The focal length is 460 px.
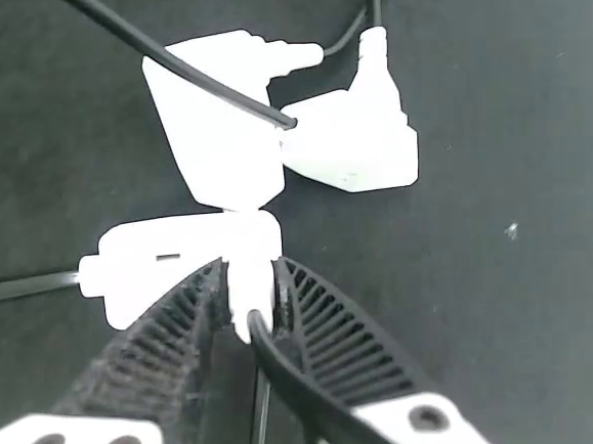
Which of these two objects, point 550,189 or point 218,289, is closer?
point 218,289

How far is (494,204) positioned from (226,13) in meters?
0.149

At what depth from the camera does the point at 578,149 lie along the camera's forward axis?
0.256m

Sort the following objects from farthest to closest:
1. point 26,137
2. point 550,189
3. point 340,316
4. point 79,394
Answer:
point 550,189 > point 26,137 > point 340,316 > point 79,394

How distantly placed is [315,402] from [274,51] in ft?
0.342

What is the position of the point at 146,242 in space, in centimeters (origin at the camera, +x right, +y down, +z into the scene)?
(-4.1, 0.6, 12.8)

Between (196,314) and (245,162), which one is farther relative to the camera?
(245,162)

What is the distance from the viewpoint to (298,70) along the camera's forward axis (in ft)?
0.550

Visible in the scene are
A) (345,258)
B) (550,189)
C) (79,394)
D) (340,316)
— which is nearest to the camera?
(79,394)

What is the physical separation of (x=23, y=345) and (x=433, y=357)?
15.6 cm

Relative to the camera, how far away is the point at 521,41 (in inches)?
9.16

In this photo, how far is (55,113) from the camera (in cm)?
12.9

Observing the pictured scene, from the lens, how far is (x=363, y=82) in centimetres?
15.0

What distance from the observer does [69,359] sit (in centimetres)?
13.2

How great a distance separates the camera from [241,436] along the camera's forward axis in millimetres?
159

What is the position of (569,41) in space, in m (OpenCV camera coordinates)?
(0.147, -0.097, 0.253)

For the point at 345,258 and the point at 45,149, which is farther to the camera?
the point at 345,258

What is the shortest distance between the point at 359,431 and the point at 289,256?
9.6cm

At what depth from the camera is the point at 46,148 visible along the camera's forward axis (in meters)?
0.128

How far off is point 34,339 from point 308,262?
90 mm

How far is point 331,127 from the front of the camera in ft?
0.473

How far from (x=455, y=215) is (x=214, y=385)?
12.6cm

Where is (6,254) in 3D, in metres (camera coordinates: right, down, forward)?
(-0.078, 0.009, 0.124)
